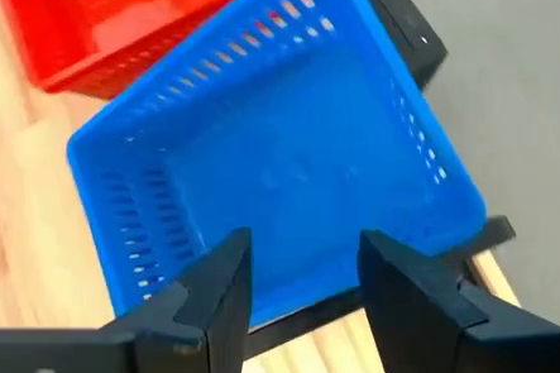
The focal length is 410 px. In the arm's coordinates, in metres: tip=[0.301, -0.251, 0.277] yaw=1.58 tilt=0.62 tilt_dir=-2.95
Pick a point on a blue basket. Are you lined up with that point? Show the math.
Blue basket: at (272, 135)
Going straight down, the gripper lands at: (320, 260)
Offset right in the picture ≈ -0.023 m
Offset up in the picture ≈ 0.063 m
Picture right, in the arm's axes = (cos(yaw), sin(yaw)) = (cos(1.58), sin(1.58)) = (-0.009, 1.000)
Picture up, in the arm's axes = (-sin(yaw), cos(yaw)) = (-1.000, -0.009)
Move = offset right × picture right + offset up × picture up = -0.023 × (-0.009, 1.000) + 0.063 × (-1.000, -0.009) = (-0.063, -0.024) m
New position = tip + move = (0.301, -0.251) + (-0.063, -0.024) = (0.238, -0.275) m
Length of the move = √((-0.063)² + (-0.024)²) = 0.067 m
Lined up (within 0.02 m)? 0.067 ≥ 0.02, so no
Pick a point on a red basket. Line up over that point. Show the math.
Red basket: at (106, 0)
Going straight down, the gripper lands at: (320, 260)
Offset right in the picture ≈ -0.141 m
Offset up in the picture ≈ 0.173 m
Picture right, in the arm's axes = (cos(yaw), sin(yaw)) = (cos(1.58), sin(1.58)) = (-0.009, 1.000)
Picture up, in the arm's axes = (-sin(yaw), cos(yaw)) = (-1.000, -0.009)
Move = offset right × picture right + offset up × picture up = -0.141 × (-0.009, 1.000) + 0.173 × (-1.000, -0.009) = (-0.172, -0.143) m
New position = tip + move = (0.301, -0.251) + (-0.172, -0.143) = (0.129, -0.394) m
Length of the move = √((-0.172)² + (-0.143)²) = 0.224 m
Lined up to begin with (within 0.02 m)? 0.224 ≥ 0.02, so no
